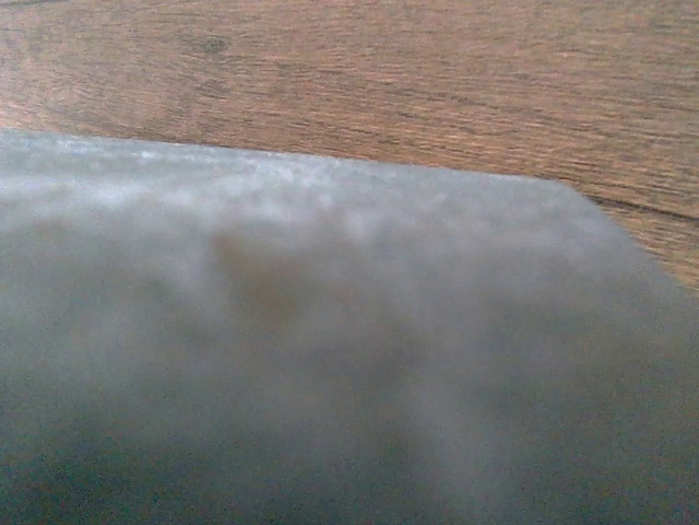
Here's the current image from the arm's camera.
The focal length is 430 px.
The surface at [577, 92] vs the surface at [293, 85]: is the first one farther from the camera? Write 1 for yes and 0 for no.
0
In this image, is the surface at [319, 56] over 2 inches away from the camera? Write 1 for yes and 0 for no.
1
Give the depth of the surface at [600, 135] relative to the camera.
Approximately 2.8 inches
How far away does the surface at [423, 121] sit from the point where this was shot?
Approximately 3.2 inches
